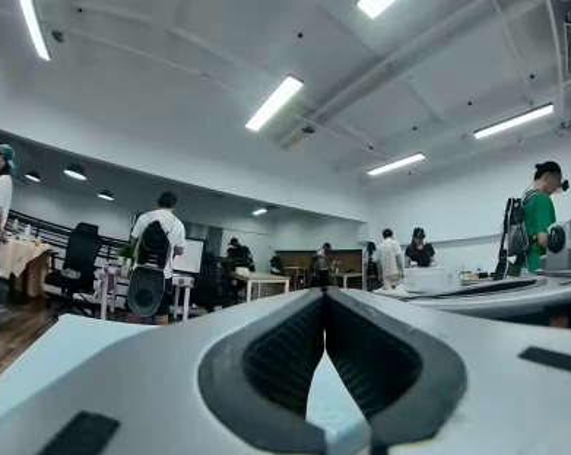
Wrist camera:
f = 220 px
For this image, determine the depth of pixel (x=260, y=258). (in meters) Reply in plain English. From the viewpoint of this photo, pixel (x=260, y=258) is 7.19 meters away.
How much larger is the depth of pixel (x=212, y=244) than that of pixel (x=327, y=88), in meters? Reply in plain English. From the camera, pixel (x=212, y=244) is more distant than pixel (x=327, y=88) by 4.10 meters.
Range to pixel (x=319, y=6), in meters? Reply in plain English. The depth of pixel (x=319, y=6) is 1.59 meters.
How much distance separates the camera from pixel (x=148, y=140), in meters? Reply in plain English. The estimated depth of pixel (x=148, y=140) from the camera is 3.16 meters.
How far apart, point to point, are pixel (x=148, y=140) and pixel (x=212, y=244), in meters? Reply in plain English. Pixel (x=148, y=140) and pixel (x=212, y=244) sit about 4.16 meters from each other.
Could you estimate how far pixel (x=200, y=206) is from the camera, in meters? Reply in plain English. The depth at pixel (x=200, y=206) is 6.62 meters.
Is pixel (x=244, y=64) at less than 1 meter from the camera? no
